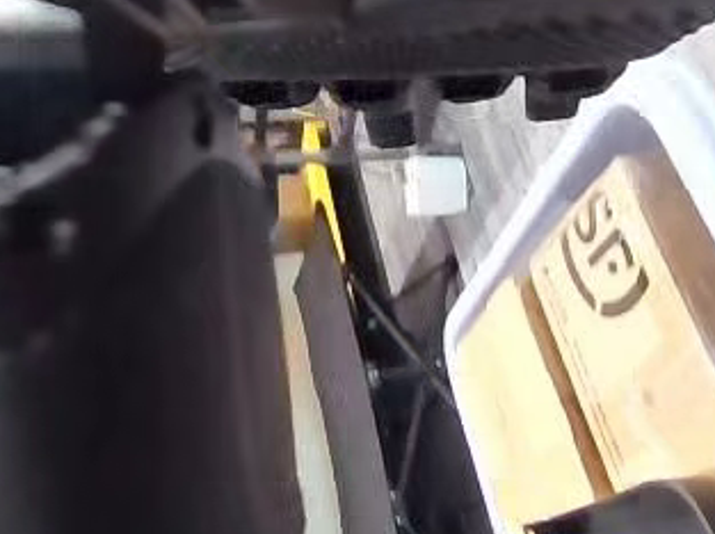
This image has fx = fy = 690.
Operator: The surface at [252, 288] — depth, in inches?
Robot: ~3.0 in
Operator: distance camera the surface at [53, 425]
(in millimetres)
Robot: ~56 mm
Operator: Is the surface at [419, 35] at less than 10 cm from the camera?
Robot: yep
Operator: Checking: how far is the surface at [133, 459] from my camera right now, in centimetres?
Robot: ~6.2 cm
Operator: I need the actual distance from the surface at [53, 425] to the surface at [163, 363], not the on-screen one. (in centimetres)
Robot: ~1.1 cm
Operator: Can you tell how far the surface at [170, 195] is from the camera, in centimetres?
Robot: ~6.2 cm
